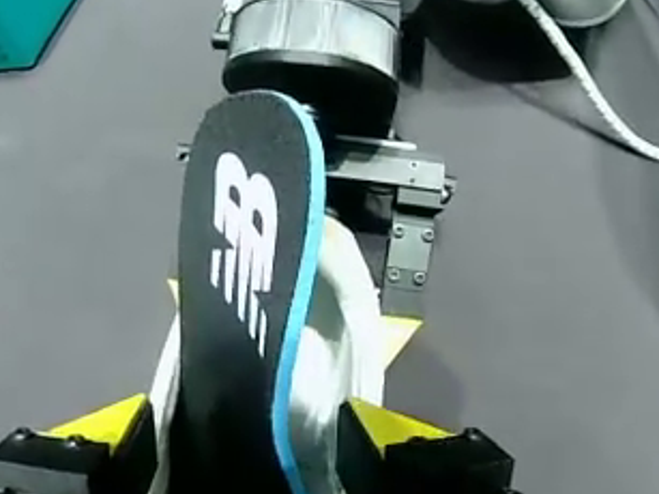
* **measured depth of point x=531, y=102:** 30.4 centimetres
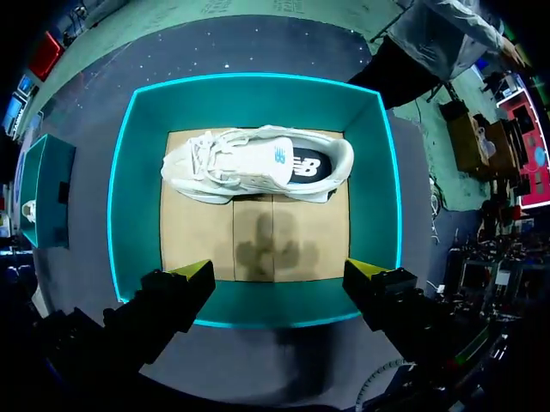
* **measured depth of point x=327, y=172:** 28.0 centimetres
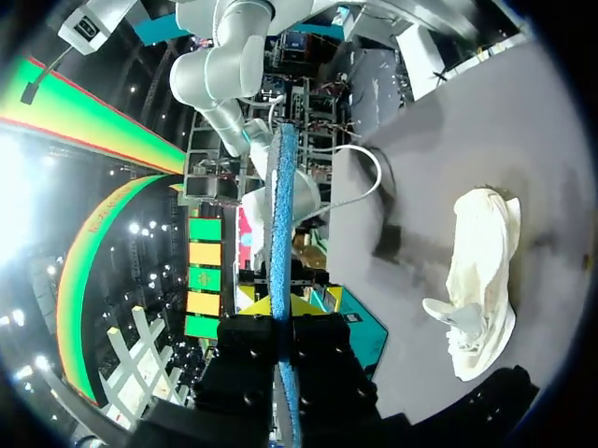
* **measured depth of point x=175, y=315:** 612.1 centimetres
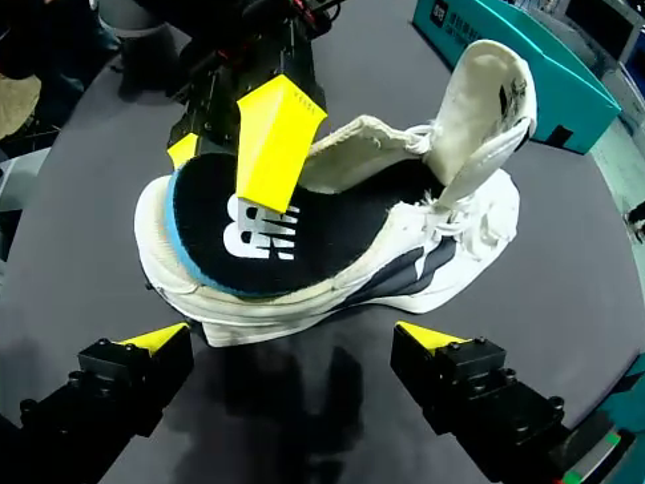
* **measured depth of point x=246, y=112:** 8.8 centimetres
